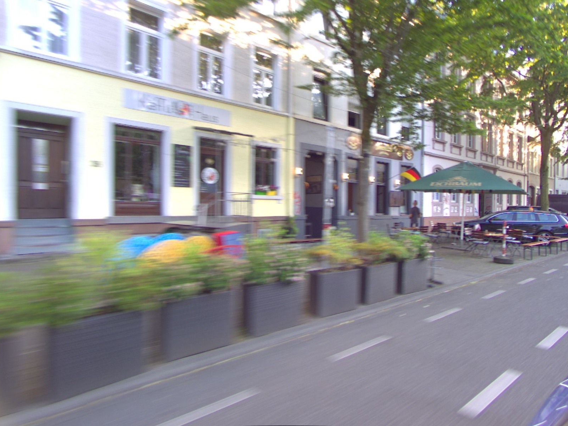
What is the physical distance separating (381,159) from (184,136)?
9831 mm

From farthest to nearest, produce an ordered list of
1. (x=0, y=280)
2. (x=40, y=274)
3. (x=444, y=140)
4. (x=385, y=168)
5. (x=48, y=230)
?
(x=444, y=140) → (x=385, y=168) → (x=48, y=230) → (x=40, y=274) → (x=0, y=280)

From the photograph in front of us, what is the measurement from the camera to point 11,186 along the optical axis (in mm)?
7936

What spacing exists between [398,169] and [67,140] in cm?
1416

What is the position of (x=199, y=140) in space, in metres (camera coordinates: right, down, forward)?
(-3.19, -2.65, 13.35)

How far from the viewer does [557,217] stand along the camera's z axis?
15837mm

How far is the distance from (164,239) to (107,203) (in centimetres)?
426

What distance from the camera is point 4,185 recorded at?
7.86m

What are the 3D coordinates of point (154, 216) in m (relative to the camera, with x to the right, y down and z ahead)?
(-3.60, 0.10, 9.88)

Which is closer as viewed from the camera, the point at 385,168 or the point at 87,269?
the point at 87,269

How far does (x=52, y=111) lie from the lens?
27.4 feet

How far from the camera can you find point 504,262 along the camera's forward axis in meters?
9.97

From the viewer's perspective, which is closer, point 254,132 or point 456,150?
point 254,132

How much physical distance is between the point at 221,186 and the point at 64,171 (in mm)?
4367

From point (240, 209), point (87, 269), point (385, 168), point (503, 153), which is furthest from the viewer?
point (503, 153)

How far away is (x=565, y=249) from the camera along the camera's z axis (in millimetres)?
13305

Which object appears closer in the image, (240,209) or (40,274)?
(40,274)

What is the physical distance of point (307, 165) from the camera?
645 inches

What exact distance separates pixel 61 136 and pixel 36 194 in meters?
1.59

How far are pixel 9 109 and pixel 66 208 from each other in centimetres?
266

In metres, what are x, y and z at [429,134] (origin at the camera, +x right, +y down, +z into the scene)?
(8.15, -4.21, 19.57)

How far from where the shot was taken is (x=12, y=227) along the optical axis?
27.0ft

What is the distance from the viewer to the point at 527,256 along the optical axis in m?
11.3
